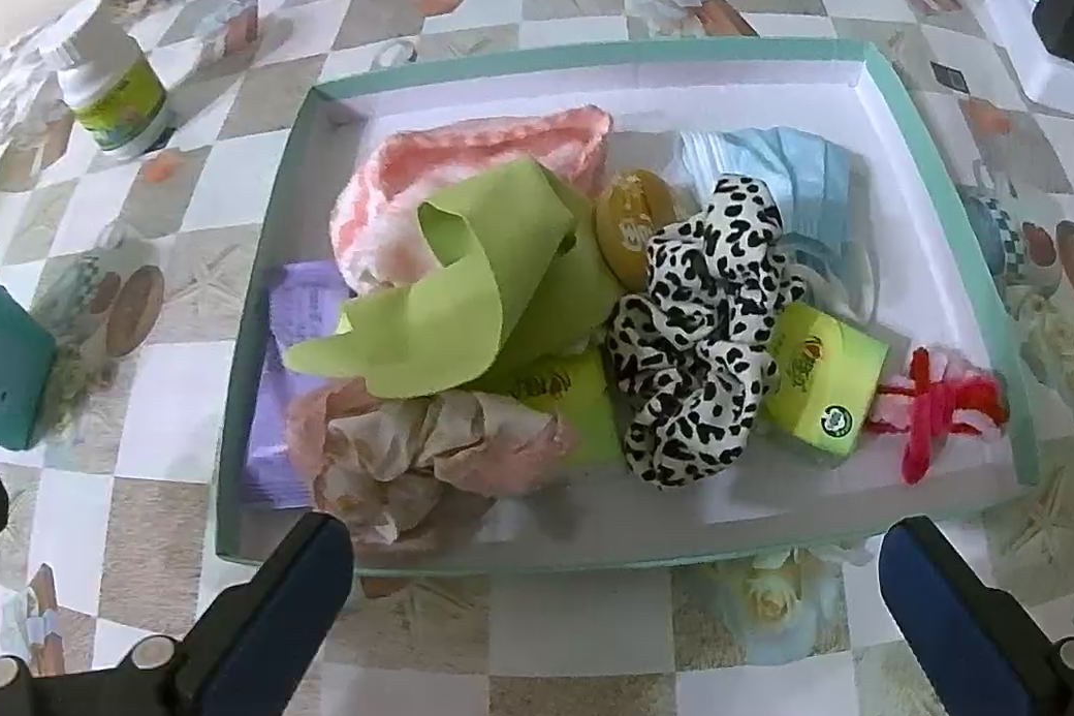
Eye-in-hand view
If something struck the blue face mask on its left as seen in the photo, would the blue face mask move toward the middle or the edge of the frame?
the edge
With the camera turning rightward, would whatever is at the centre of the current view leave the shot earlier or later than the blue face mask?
earlier
